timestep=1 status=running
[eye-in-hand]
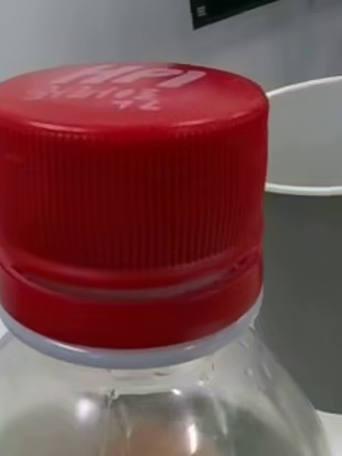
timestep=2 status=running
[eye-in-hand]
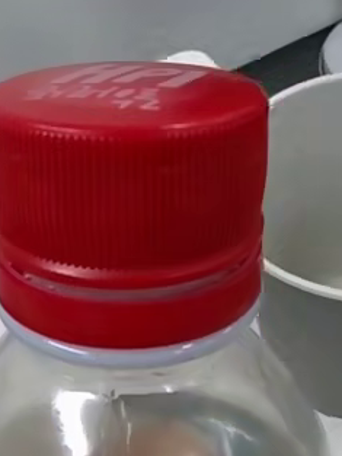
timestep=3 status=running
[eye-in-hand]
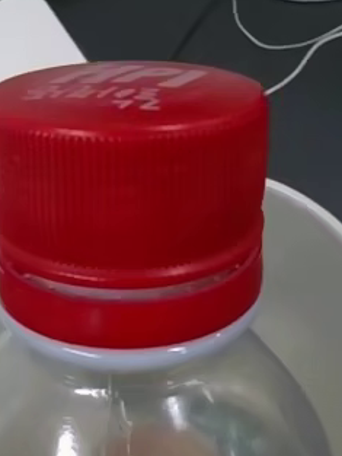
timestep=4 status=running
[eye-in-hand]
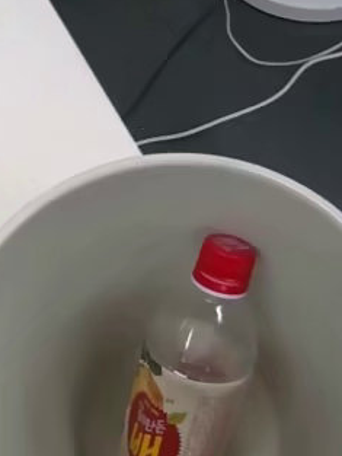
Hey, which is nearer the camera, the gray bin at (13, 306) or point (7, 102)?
the gray bin at (13, 306)

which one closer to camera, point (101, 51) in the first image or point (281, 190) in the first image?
point (281, 190) in the first image

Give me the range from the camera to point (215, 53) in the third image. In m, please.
1.66 m

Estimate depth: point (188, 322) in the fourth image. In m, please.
0.32 m

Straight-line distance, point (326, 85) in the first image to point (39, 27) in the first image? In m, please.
1.34 m

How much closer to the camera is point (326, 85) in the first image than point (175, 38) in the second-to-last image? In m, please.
1.18 m

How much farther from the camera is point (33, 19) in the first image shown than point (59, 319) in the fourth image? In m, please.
1.33 m

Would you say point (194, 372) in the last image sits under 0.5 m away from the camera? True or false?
true

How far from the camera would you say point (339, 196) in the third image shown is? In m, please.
1.38 m

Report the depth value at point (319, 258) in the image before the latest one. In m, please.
0.32 m

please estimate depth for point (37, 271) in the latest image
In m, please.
0.30 m

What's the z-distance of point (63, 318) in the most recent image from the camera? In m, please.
0.35 m

